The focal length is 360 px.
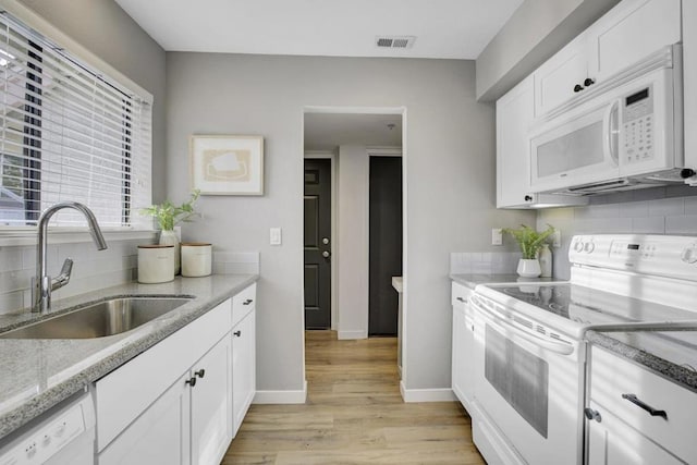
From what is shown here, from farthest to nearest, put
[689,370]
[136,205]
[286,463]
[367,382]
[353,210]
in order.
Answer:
[353,210], [367,382], [136,205], [286,463], [689,370]

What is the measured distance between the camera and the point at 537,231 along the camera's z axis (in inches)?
98.1

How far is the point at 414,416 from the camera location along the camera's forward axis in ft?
7.45

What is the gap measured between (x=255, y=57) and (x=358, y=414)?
243 cm

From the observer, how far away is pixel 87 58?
1.63 metres

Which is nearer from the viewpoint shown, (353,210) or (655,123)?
(655,123)

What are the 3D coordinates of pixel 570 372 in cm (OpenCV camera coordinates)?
(71, 45, 115)

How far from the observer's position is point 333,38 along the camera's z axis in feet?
7.14

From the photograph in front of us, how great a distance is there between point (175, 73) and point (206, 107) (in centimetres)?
29

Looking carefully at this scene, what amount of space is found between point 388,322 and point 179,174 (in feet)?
9.11

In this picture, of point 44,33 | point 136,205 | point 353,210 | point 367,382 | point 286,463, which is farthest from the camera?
point 353,210

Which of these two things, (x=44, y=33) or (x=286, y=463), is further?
(x=286, y=463)

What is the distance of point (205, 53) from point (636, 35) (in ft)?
7.56

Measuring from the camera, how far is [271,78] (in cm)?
239

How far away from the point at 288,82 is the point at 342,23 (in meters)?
0.55

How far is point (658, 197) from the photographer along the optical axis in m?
1.57

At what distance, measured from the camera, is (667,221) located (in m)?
1.53

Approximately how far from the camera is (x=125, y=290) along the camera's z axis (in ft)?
5.66

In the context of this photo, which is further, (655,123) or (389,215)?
(389,215)

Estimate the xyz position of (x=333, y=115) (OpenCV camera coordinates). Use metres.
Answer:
(-0.12, -0.97, 2.98)

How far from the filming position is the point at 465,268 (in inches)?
96.7

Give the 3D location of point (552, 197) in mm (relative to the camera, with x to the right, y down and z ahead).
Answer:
(1130, -193, 1982)

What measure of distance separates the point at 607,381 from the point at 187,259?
6.76 ft
